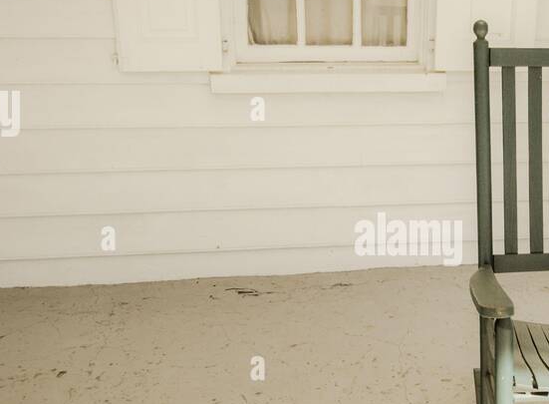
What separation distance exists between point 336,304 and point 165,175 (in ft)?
3.24

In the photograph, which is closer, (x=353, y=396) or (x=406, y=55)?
(x=353, y=396)

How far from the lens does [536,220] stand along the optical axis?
2.19 meters

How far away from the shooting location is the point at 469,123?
11.8 ft

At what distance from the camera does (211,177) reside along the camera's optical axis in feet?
12.0

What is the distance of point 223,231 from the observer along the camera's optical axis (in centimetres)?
373

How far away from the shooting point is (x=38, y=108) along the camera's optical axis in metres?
3.59

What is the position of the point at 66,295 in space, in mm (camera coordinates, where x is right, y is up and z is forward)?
(-928, -437, 3650)

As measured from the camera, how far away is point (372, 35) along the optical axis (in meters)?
3.62

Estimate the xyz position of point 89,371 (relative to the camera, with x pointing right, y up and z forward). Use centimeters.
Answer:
(-67, -63, 292)

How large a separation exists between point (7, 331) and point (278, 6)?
182 centimetres

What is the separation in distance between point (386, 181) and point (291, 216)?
49cm

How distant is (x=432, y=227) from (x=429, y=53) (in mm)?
839

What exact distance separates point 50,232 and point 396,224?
5.27ft

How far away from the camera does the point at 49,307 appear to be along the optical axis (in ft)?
11.6

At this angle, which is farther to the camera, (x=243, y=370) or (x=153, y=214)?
(x=153, y=214)

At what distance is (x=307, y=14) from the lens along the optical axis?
3.61 meters

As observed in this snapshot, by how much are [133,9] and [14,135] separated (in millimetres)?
764

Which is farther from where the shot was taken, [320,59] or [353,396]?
[320,59]

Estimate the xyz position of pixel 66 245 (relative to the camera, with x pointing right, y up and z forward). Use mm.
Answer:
(-940, -215, 3731)

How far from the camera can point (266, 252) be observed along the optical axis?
376 cm
